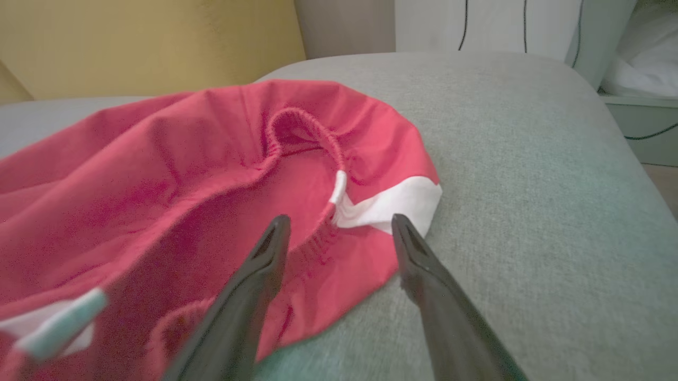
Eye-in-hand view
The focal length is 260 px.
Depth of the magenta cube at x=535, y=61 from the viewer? I can't see the magenta cube here.
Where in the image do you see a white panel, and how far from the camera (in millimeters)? x=392, y=203, 128 mm
